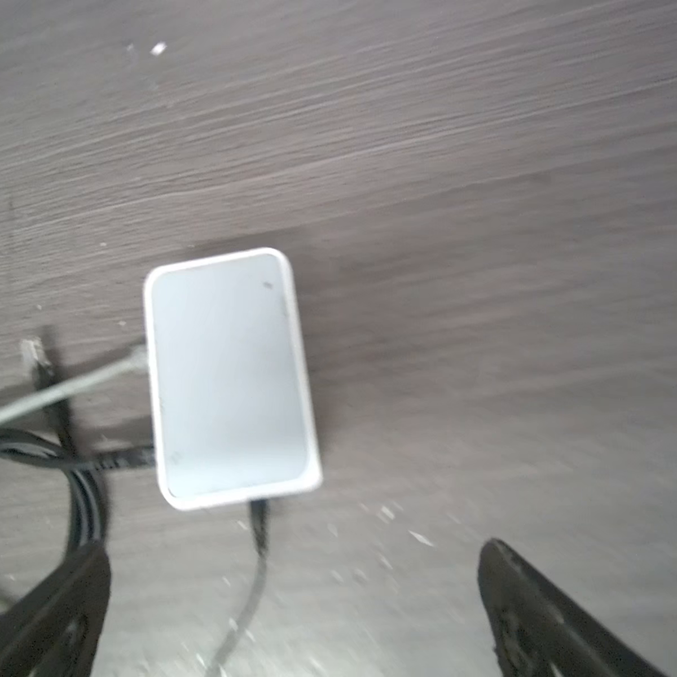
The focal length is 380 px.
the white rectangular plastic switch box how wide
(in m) 0.072
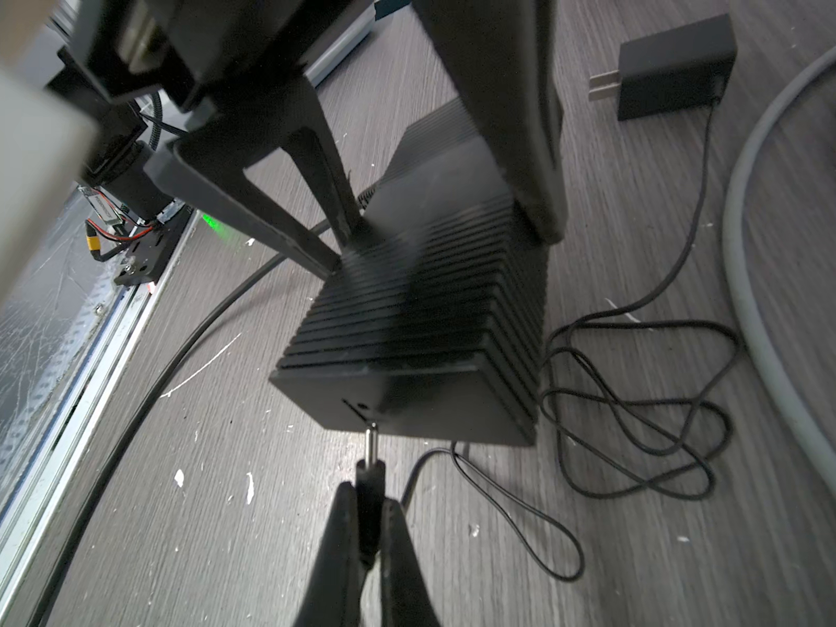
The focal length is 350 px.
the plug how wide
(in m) 0.042
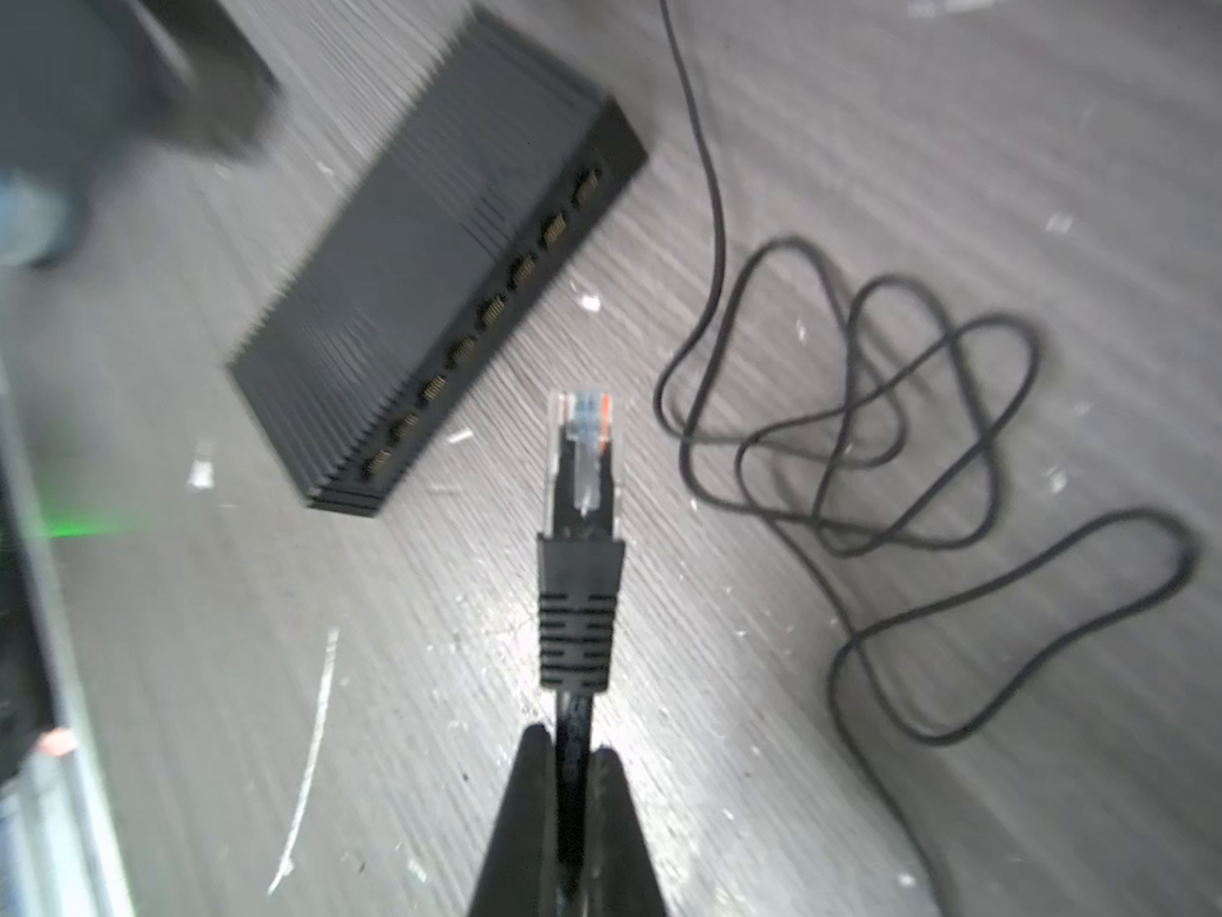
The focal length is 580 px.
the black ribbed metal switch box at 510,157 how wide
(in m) 0.067
